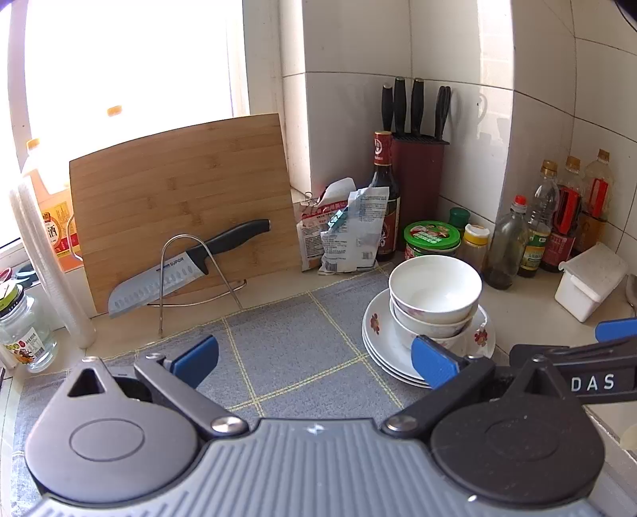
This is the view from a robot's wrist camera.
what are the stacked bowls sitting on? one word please plates
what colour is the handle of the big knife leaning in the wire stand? it's black.
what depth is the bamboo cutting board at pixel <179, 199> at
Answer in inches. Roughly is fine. 16 in
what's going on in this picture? a robot gripper is over a kitchen counter by a window, with dishes, bottles, a knife and a wooden board on it.
